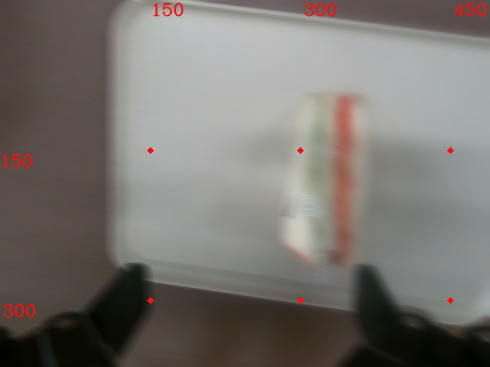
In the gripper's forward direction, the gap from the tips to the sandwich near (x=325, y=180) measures 0.099 m.
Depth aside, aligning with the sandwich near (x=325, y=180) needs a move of 0.046 m to the right and 0.019 m up.
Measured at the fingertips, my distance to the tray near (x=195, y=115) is 0.184 m.
